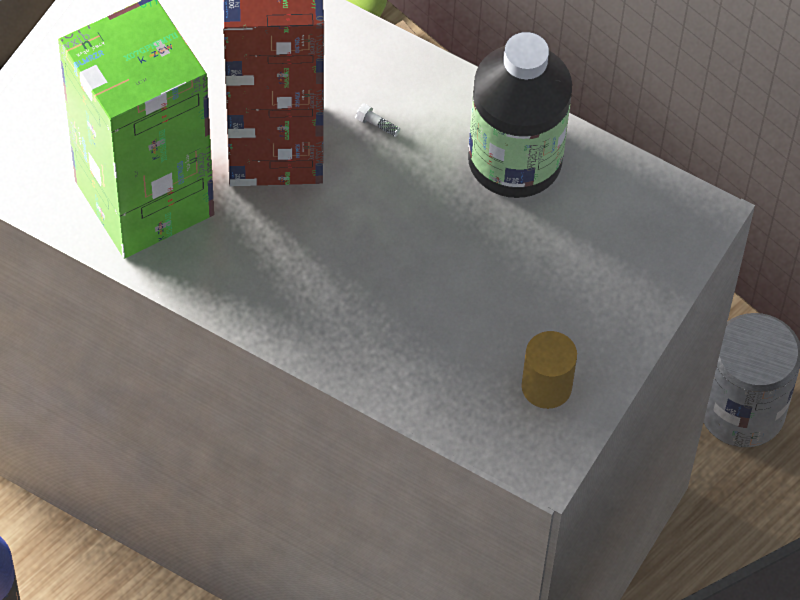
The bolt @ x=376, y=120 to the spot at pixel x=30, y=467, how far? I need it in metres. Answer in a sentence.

From the bolt @ x=376, y=120 to the spot at pixel x=30, y=467 it is 0.51 meters.

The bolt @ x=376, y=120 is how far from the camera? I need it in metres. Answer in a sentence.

The depth at the bolt @ x=376, y=120 is 2.31 meters.

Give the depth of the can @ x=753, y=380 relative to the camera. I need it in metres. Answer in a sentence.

The estimated depth of the can @ x=753, y=380 from the camera is 2.62 meters.

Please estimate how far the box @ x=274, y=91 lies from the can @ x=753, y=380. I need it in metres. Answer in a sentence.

Going straight from the box @ x=274, y=91 to the can @ x=753, y=380 covers 0.61 meters.

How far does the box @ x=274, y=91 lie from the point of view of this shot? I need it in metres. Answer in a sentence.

In camera coordinates, the box @ x=274, y=91 has a depth of 2.18 meters.

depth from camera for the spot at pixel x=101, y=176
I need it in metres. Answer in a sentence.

From where the picture was taken, the spot at pixel x=101, y=176 is about 2.20 meters away.

